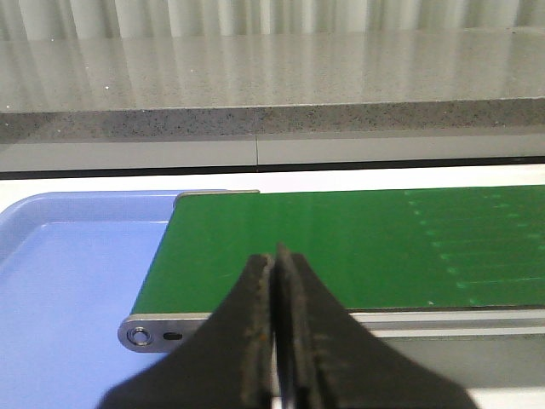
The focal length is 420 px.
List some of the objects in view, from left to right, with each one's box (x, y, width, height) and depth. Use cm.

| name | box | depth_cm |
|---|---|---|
| blue plastic tray | [0, 192, 180, 217] | 40.9 |
| green board | [132, 186, 413, 128] | 30.8 |

